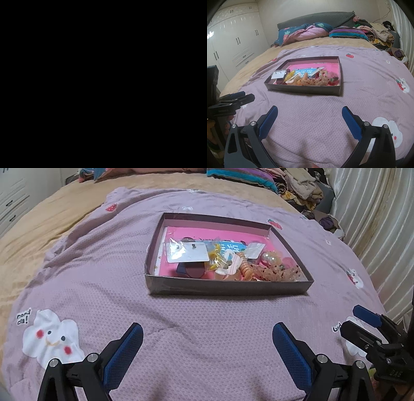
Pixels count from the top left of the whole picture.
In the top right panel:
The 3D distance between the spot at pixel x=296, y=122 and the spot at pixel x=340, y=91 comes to 16.2 centimeters.
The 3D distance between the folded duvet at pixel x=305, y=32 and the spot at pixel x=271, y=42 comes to 189.5 centimeters.
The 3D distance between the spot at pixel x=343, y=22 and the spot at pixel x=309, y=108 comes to 210.3 centimeters.
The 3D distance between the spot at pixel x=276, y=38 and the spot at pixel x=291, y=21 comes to 86.6 centimeters.
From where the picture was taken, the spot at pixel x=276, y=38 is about 220.6 centimeters away.
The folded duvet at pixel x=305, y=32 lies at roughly 113.4 centimeters from the camera.
